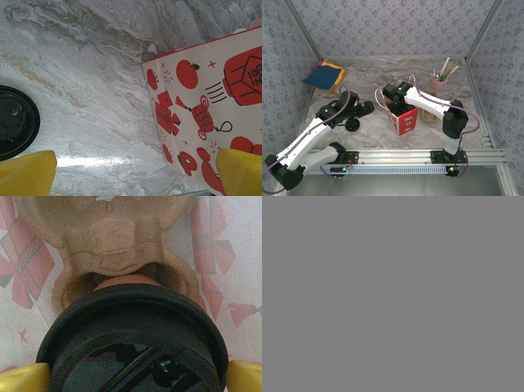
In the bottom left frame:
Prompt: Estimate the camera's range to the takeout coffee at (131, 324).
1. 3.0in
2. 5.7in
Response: 1

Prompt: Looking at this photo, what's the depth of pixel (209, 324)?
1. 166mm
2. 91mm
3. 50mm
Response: 2

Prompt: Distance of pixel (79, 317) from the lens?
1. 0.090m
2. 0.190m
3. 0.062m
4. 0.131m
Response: 1

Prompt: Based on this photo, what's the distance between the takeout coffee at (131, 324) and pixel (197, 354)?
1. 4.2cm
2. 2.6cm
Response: 2

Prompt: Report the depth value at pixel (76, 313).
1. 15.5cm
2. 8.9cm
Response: 2

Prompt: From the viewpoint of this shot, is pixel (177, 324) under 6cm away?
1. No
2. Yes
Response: 1

